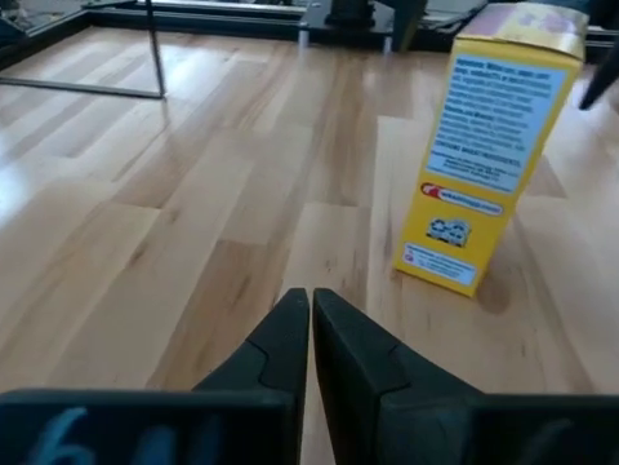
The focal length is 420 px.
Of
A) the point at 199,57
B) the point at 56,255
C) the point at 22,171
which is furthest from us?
the point at 199,57

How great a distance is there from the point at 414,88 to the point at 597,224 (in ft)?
0.754

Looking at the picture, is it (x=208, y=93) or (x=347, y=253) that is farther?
(x=208, y=93)

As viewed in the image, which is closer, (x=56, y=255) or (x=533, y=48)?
(x=533, y=48)

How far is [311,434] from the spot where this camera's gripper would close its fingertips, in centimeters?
7.8

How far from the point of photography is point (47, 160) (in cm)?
29.9

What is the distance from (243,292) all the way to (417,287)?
0.092 metres

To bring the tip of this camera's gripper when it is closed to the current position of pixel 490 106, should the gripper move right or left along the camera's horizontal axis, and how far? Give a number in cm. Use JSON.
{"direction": "right", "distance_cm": 6.7}

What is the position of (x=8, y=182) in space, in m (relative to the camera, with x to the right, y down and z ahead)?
(-0.212, -0.035, 0.276)

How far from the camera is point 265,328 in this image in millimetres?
78

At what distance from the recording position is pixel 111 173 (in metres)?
0.292

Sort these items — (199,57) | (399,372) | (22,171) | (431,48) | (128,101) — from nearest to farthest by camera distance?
(399,372) < (22,171) < (128,101) < (199,57) < (431,48)

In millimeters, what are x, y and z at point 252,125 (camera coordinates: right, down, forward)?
(-50, -92, 358)

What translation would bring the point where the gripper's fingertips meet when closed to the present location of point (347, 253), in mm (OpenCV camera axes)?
(20, -8, 132)

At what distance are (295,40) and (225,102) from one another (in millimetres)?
209

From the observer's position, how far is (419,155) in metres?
0.335

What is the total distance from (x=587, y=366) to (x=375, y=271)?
10.3 centimetres

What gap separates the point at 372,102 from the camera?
40.8 centimetres

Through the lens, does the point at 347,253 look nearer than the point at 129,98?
Yes

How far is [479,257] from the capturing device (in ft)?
0.666

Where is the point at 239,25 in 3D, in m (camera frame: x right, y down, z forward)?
(-0.095, -0.278, 0.554)

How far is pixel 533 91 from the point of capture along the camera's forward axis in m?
0.156

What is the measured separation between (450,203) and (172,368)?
0.144 m

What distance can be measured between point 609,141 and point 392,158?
0.633ft

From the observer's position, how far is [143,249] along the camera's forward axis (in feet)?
0.767

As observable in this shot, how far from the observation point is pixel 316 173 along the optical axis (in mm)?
305

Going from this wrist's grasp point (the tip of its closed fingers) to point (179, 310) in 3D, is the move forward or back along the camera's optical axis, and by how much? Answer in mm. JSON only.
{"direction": "forward", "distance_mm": 92}
